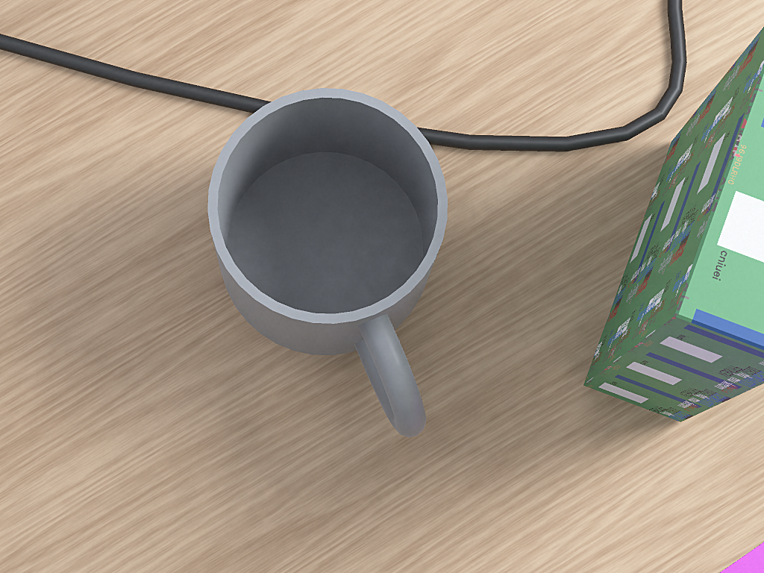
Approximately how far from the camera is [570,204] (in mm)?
690

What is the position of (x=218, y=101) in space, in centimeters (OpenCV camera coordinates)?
(-5.6, -6.4, 68.7)

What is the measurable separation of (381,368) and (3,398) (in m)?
0.143

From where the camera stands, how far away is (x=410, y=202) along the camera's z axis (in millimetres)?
684

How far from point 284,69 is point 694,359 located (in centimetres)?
20.5

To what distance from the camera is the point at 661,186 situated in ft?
2.197

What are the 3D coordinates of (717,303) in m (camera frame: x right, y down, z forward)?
(0.086, 0.004, 0.513)

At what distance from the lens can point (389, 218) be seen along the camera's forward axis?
26.90 inches

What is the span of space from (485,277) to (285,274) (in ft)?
0.226

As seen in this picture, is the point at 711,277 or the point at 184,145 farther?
the point at 184,145

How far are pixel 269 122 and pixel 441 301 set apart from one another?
0.101 metres

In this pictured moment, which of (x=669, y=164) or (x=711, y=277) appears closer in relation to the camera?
(x=711, y=277)

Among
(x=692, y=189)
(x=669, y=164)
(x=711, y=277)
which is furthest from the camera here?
(x=669, y=164)

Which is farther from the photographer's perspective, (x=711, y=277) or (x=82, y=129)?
(x=82, y=129)

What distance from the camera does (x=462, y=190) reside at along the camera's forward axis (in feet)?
2.263

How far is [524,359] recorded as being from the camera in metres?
0.682

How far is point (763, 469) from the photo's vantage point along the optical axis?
26.73 inches

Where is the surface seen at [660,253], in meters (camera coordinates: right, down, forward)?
(0.084, -0.010, 0.597)

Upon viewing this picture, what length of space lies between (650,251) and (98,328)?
19.0 cm

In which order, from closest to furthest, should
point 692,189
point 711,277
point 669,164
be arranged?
point 711,277 → point 692,189 → point 669,164

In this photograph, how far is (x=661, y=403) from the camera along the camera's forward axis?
0.656 m

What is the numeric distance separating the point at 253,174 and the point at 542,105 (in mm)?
105

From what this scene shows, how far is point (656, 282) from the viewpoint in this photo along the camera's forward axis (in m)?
0.579
